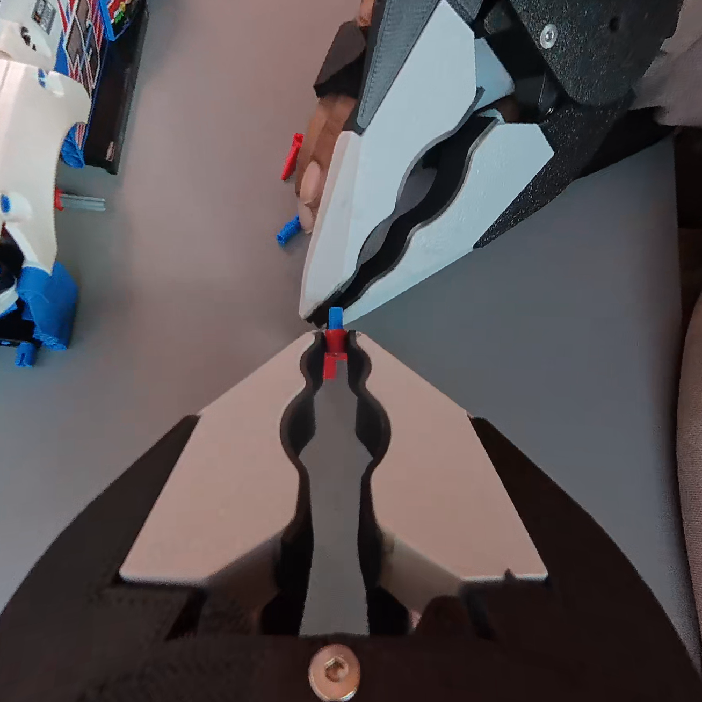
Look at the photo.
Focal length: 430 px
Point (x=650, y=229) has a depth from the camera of 0.267 m.
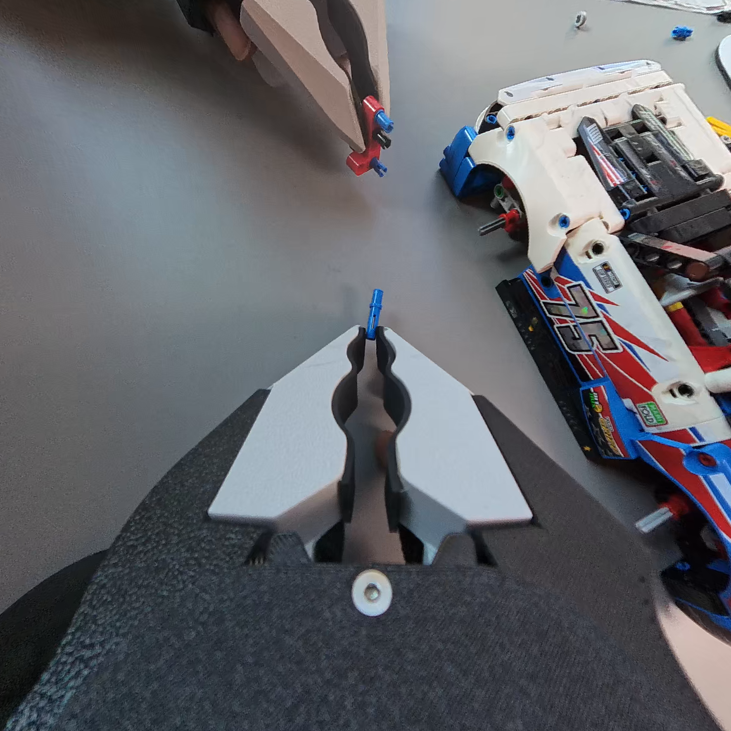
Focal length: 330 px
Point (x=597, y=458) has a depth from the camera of 0.153 m.
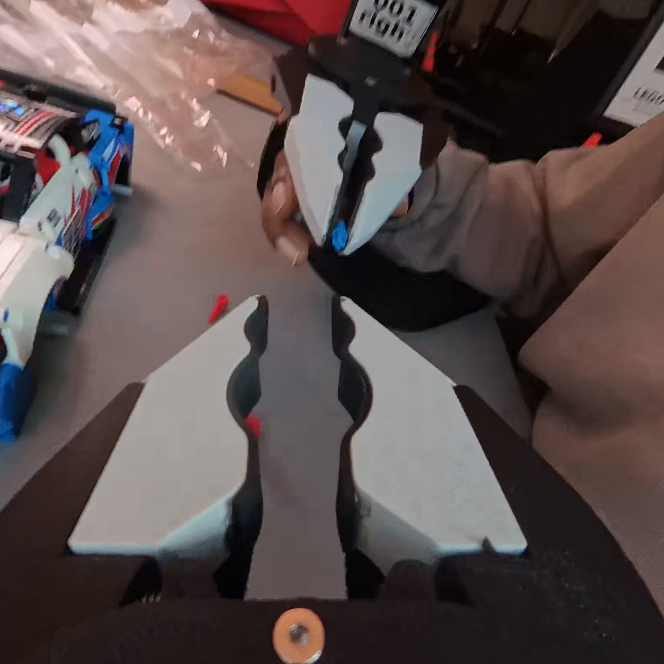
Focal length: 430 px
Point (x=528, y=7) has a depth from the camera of 4.806 m.
